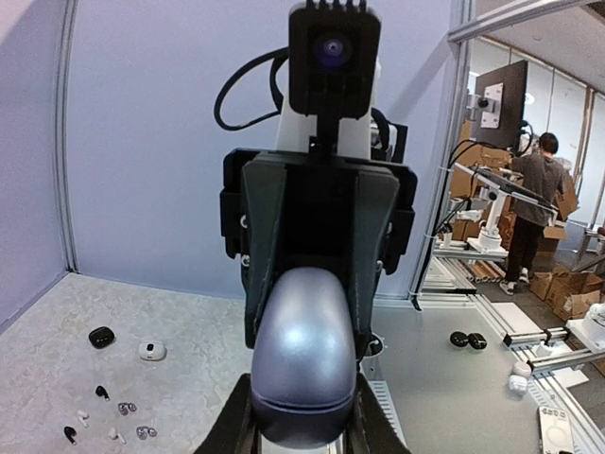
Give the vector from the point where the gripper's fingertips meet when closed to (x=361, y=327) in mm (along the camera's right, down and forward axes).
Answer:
(19, -19, 5)

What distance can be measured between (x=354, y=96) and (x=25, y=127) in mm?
834

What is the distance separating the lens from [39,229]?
2.183ft

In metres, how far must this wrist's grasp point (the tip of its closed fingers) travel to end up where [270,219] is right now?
0.06

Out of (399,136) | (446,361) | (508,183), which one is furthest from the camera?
(508,183)

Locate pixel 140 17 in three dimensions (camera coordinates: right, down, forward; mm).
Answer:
(-397, -511, 624)

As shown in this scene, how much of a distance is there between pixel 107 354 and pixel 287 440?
0.62 metres

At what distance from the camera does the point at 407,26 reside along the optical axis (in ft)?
2.13

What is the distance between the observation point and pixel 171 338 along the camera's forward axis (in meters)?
0.61

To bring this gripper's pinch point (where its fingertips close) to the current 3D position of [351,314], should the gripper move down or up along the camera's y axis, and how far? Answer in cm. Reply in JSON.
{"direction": "up", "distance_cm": 2.3}

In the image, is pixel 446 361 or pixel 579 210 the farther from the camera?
pixel 579 210

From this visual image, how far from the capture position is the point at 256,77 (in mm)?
685

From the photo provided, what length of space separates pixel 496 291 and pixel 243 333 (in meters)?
2.86

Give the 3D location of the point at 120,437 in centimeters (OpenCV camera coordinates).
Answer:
(-26.9, 32.3, 35.8)

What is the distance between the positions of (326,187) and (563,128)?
5292 mm

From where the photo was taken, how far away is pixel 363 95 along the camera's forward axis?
0.403 feet

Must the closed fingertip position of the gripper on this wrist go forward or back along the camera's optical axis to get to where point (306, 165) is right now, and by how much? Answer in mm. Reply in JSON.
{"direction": "forward", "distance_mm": 53}

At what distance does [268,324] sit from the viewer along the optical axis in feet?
0.27

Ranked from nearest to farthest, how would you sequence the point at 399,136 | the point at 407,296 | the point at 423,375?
1. the point at 399,136
2. the point at 423,375
3. the point at 407,296

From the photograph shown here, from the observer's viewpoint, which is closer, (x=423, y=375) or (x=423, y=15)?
(x=423, y=375)

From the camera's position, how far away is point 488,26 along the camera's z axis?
0.51 metres

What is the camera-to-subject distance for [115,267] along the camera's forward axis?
830mm

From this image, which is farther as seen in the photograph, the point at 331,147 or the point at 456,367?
the point at 456,367

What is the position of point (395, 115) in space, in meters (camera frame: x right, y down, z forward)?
(0.231, -0.256, 0.724)

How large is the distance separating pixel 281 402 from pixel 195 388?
525mm

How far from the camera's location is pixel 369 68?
0.12 metres

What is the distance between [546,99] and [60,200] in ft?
17.16
